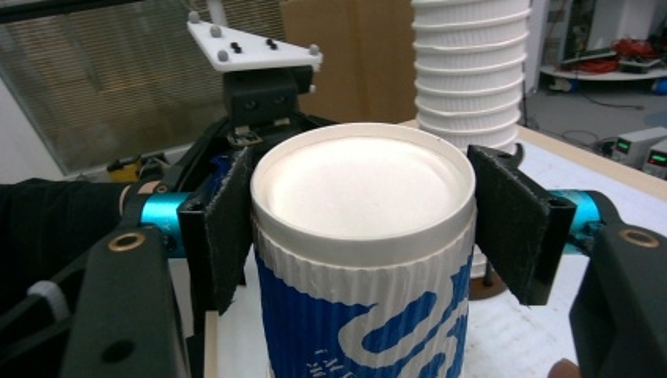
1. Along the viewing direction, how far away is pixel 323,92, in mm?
1923 mm
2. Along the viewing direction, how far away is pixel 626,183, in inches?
16.9 in
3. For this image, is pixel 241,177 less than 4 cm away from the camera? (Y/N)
N
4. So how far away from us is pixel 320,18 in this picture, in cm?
176.4 cm
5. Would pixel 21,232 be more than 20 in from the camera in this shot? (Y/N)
N
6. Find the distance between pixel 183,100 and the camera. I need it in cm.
240.9 cm
